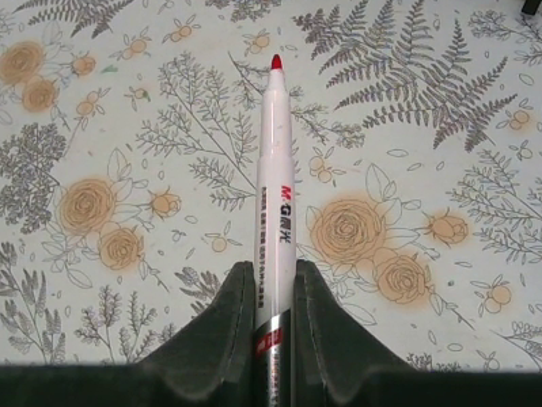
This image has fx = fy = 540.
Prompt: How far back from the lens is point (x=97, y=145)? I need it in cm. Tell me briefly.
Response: From the lens, point (x=97, y=145) is about 36.9 cm away.

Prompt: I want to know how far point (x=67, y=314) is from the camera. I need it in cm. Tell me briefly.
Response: Point (x=67, y=314) has a depth from the camera of 32.6 cm.

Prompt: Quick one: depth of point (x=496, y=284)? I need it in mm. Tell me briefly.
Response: Point (x=496, y=284) appears at a camera distance of 280 mm.

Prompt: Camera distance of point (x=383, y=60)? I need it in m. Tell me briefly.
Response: From where the picture was taken, point (x=383, y=60) is about 0.347 m away.

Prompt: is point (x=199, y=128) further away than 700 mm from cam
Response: no

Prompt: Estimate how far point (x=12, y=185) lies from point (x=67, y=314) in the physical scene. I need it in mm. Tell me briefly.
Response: The estimated distance from point (x=12, y=185) to point (x=67, y=314) is 107 mm.

